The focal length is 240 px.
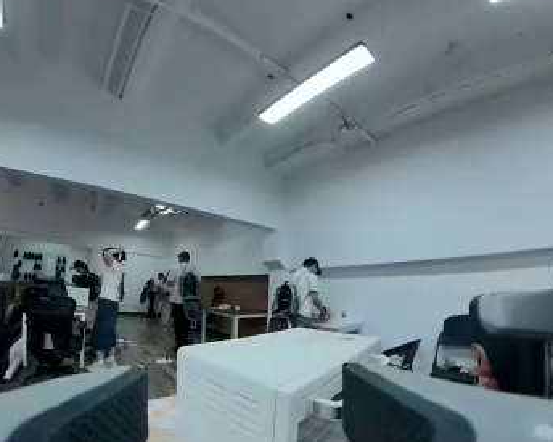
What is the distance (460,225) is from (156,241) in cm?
548.6

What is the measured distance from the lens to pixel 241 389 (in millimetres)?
270

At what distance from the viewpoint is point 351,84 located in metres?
2.53

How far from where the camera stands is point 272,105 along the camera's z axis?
2.21 meters

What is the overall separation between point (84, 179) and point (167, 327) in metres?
4.32

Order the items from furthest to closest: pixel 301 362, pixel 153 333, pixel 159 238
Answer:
pixel 159 238
pixel 153 333
pixel 301 362

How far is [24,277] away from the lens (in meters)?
3.52

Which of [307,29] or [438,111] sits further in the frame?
[438,111]

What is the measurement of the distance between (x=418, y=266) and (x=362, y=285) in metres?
0.74

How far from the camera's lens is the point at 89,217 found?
4.27 meters

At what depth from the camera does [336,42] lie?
82.18 inches

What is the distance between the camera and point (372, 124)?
105.90 inches

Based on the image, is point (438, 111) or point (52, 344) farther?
point (438, 111)

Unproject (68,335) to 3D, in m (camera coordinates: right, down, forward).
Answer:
(-1.873, 0.996, 1.572)

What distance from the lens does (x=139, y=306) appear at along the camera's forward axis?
487.0 centimetres

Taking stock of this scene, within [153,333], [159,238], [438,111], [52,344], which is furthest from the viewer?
[159,238]

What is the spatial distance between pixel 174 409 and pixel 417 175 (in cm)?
300.8

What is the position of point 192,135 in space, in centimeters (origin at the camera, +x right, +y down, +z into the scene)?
(-113.3, -119.3, 315.3)

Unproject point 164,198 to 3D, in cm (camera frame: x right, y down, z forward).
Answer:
(-134.4, -29.6, 275.7)

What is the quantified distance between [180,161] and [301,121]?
1.67m

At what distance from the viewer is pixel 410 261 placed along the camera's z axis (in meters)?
2.50

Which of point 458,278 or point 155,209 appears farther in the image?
point 155,209

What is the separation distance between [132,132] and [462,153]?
12.171 feet
